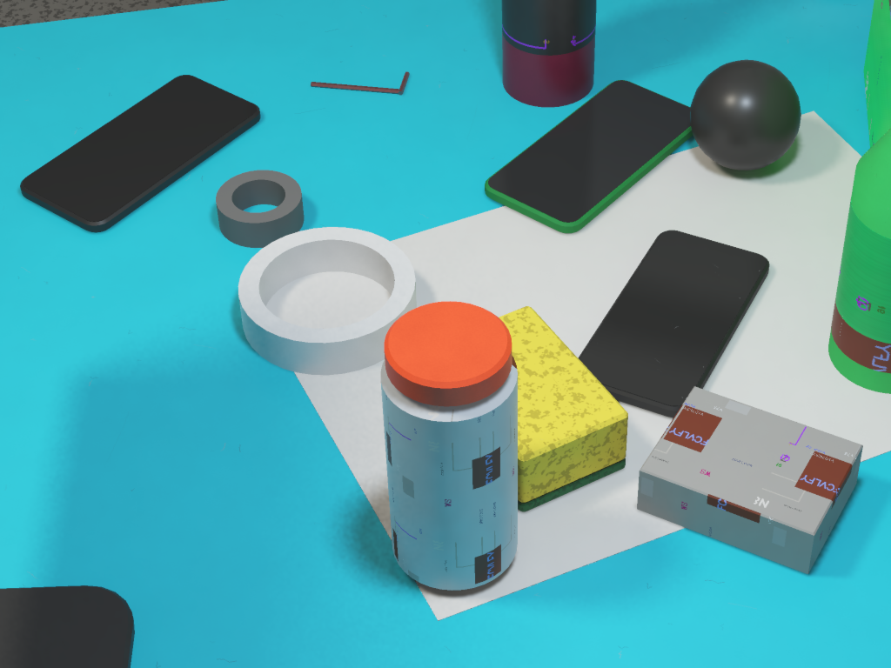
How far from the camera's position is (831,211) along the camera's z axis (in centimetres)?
110.1

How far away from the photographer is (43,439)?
97.8 centimetres

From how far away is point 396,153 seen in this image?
1157mm

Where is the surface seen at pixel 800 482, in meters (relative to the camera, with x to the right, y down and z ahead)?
(0.173, 0.072, 0.900)

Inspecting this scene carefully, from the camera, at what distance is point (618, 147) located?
1141 mm

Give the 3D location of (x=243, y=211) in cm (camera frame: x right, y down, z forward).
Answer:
(-11.9, -7.2, 108.7)

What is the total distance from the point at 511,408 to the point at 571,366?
12.9cm

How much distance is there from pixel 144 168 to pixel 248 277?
0.481ft

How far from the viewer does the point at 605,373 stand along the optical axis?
992 millimetres

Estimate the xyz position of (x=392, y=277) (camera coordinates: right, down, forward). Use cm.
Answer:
(-3.0, -3.2, 104.0)

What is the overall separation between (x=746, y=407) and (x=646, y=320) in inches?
4.07

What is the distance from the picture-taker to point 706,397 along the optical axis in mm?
945

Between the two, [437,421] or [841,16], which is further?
[841,16]

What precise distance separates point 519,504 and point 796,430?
144mm

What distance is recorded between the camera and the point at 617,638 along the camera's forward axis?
87.0 centimetres

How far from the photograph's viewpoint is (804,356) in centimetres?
100.9

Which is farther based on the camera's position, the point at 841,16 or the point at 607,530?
the point at 841,16

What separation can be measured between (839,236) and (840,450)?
0.21 metres

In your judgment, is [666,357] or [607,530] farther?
[666,357]

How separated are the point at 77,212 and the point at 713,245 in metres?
0.38

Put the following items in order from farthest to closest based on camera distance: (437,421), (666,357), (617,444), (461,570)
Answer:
(666,357), (617,444), (461,570), (437,421)

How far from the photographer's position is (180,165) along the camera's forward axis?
3.740ft

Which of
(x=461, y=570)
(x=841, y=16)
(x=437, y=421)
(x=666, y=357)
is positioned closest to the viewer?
(x=437, y=421)
